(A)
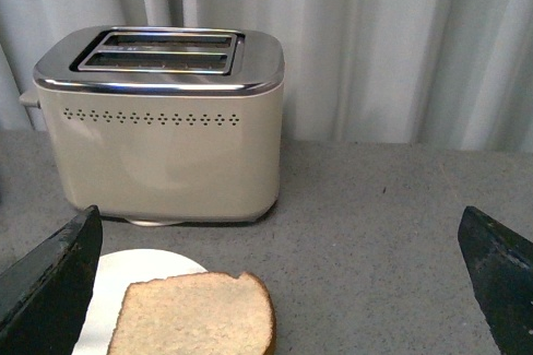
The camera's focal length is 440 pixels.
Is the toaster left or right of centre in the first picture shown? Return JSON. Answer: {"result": "left"}
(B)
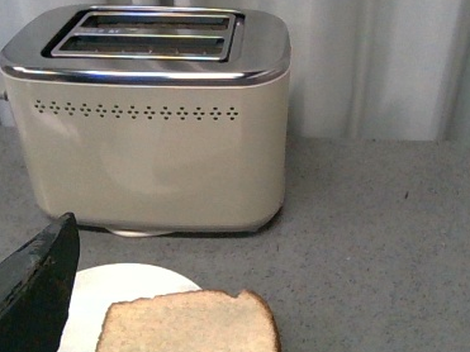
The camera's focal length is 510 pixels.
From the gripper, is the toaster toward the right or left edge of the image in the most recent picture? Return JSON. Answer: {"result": "left"}
